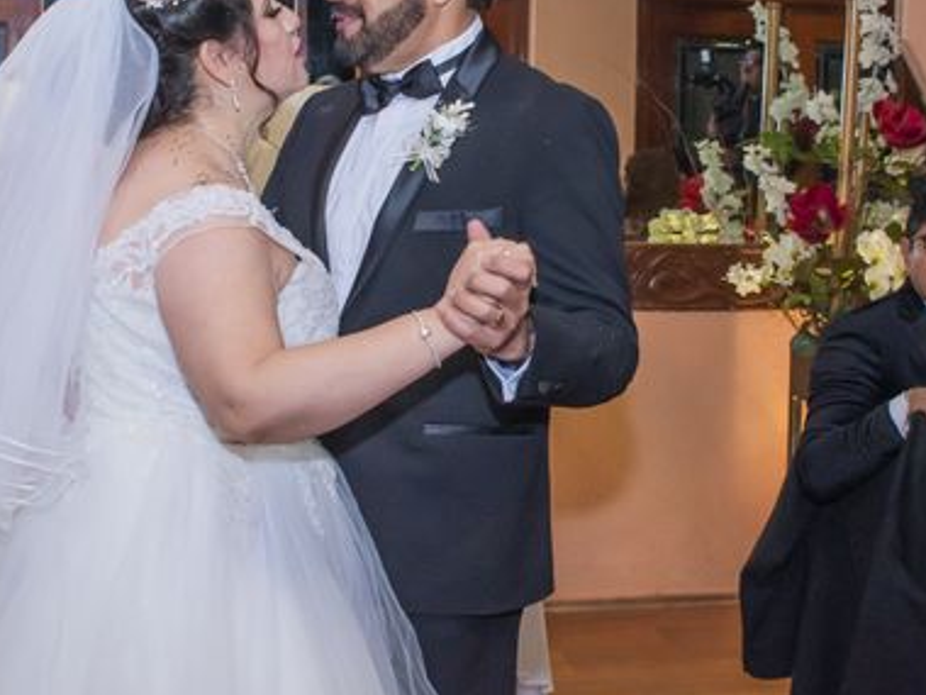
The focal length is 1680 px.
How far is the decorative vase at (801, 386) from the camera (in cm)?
467.2
